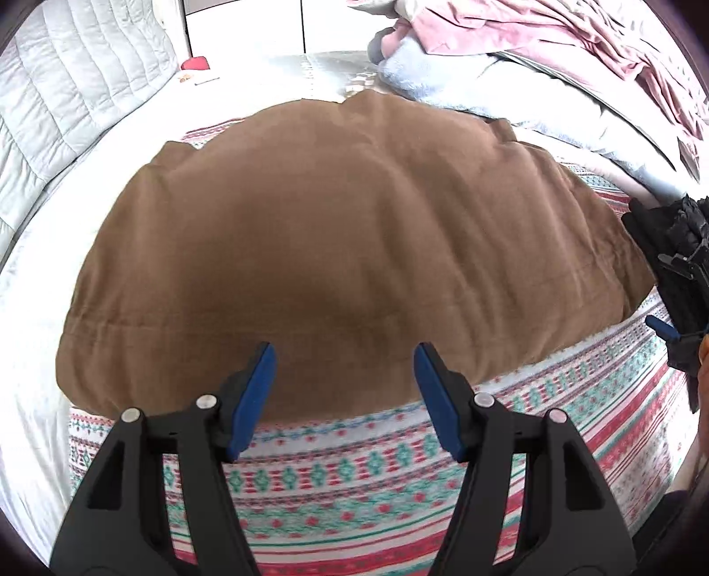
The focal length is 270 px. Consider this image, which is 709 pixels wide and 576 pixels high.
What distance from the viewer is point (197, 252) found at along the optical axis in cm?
17.6

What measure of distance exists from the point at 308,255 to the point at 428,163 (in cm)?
17.6

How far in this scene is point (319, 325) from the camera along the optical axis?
0.151m

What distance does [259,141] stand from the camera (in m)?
0.266

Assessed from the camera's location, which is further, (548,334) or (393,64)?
(393,64)

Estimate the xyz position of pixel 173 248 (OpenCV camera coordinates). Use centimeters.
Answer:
(-13.8, -2.9, 17.5)

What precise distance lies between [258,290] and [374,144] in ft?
0.697

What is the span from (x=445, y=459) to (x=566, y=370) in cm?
12.6

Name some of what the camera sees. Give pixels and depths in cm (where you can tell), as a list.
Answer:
- large brown garment (345,248): 18.7 cm
- white sheet (38,311)

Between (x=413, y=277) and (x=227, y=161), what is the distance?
22.0 cm

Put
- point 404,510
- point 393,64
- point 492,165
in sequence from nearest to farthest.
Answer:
point 404,510, point 492,165, point 393,64

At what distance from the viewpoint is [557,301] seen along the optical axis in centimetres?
16.7

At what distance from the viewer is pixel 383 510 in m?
0.124

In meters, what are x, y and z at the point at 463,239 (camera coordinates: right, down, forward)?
(0.086, -0.038, 0.201)

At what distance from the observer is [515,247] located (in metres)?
0.198

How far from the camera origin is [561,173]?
0.912ft

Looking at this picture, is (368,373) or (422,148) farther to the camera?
(422,148)

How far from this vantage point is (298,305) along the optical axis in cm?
15.8
